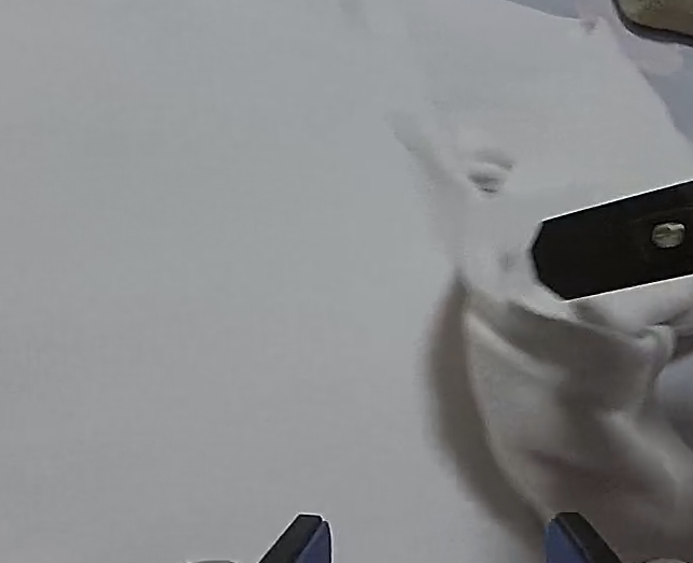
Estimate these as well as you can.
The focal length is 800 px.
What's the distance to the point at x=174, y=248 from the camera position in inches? 10.6 inches from the camera.
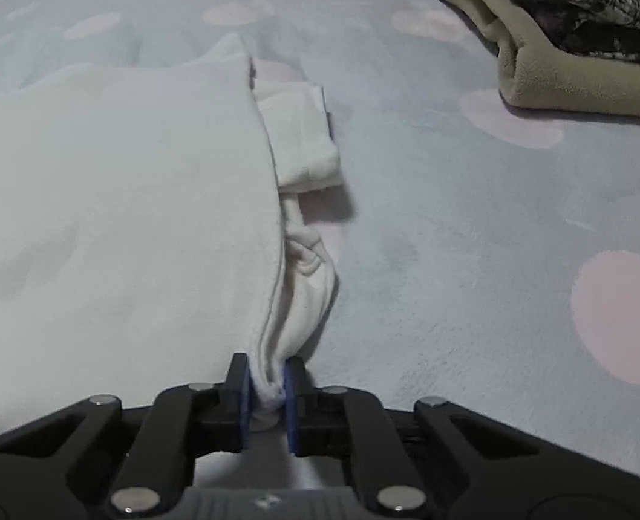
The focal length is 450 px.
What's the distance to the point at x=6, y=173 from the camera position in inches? 8.3 inches from the camera.
